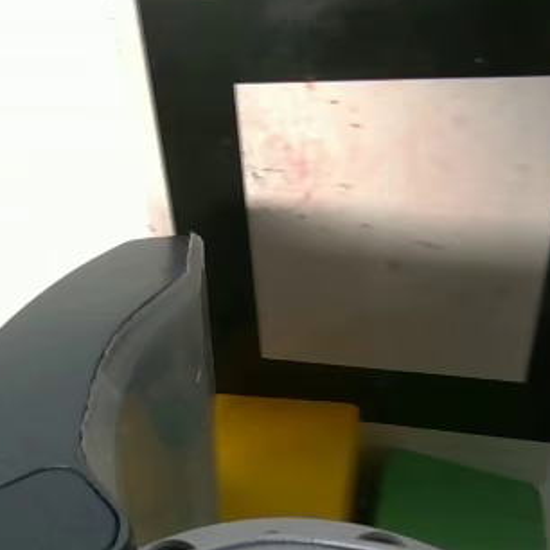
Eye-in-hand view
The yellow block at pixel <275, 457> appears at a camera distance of 16.8 centimeters.
